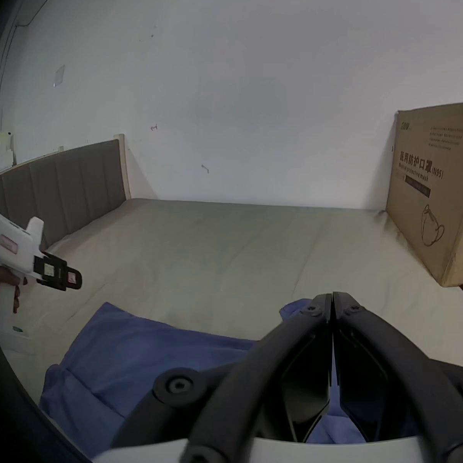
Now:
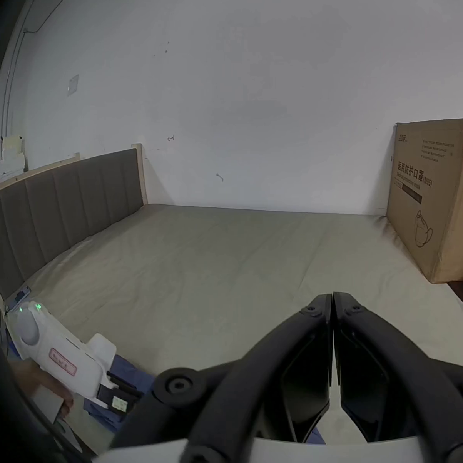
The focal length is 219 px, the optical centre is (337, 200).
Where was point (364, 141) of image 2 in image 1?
[363, 129]
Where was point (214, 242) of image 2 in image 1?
[196, 241]
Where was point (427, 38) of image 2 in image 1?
[430, 23]
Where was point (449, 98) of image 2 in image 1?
[454, 87]
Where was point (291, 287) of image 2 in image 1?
[283, 295]
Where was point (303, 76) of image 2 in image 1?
[297, 59]
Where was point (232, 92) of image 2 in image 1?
[220, 75]
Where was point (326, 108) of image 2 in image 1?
[323, 93]
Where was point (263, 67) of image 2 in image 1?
[254, 49]
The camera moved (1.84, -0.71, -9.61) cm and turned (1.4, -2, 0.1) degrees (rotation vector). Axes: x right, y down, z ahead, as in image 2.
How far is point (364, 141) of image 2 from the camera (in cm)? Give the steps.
Same point in image 1: (363, 129)
Lens distortion: small
With the camera's turn undone = (363, 129) rotated by (-1.4, 2, -0.1) degrees = (370, 134)
Shift in y = 134 − 141 = -7 px, too small to triangulate
Depth ≈ 108.1 cm
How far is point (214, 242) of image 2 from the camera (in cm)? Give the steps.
Same point in image 1: (196, 241)
Lens distortion: too large to triangulate
Depth ≈ 74.4 cm
